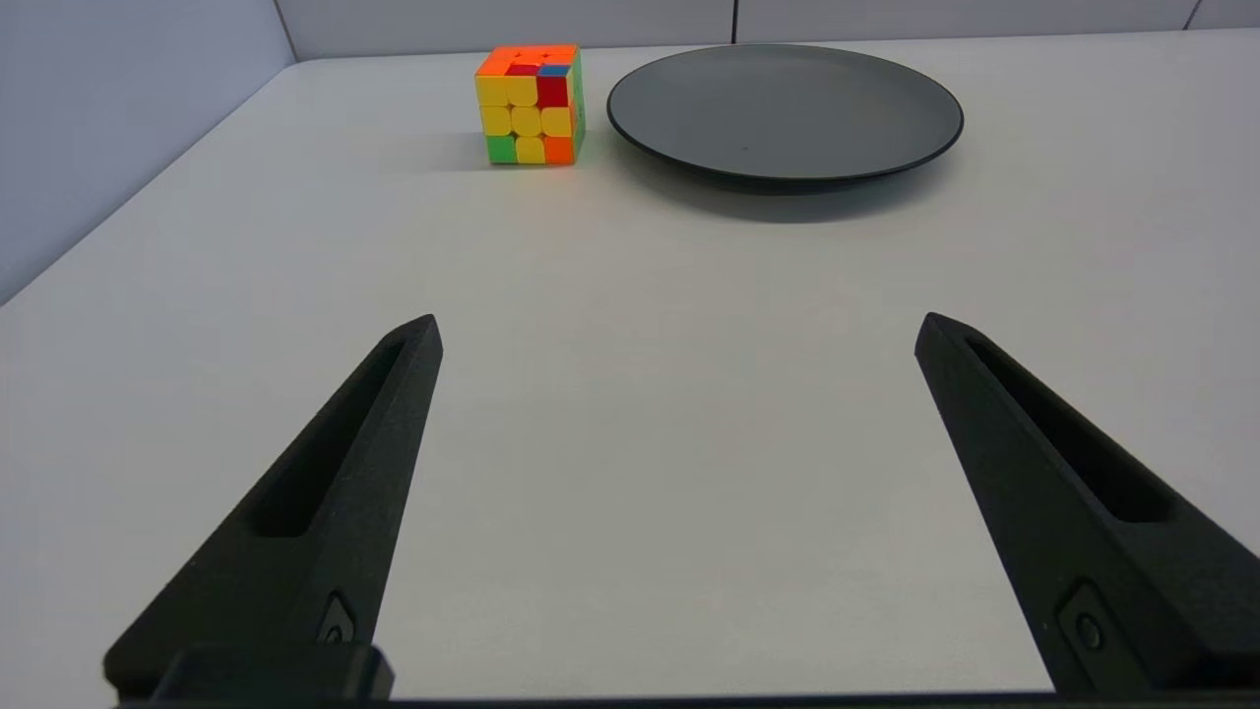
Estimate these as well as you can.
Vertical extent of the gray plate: 0.02m
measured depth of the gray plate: 0.44m
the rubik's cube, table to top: 0.06m
